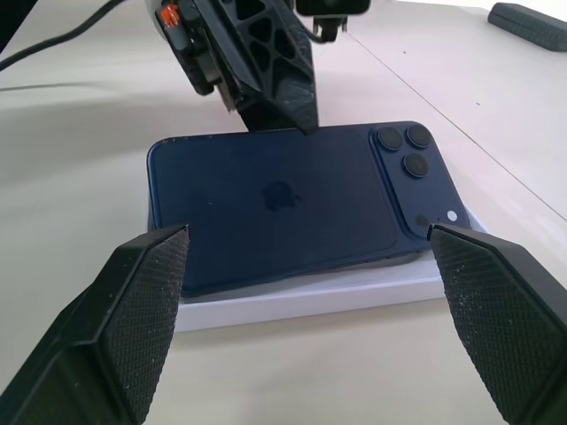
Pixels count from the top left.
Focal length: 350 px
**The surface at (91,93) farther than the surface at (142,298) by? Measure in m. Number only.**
0.21

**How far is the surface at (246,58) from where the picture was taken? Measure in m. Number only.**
0.13

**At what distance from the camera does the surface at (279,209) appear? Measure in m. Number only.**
0.17

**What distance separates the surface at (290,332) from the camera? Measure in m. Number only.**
0.15

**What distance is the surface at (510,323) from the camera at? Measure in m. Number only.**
0.07

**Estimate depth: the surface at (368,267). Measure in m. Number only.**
0.18

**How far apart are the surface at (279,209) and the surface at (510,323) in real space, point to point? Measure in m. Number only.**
0.11

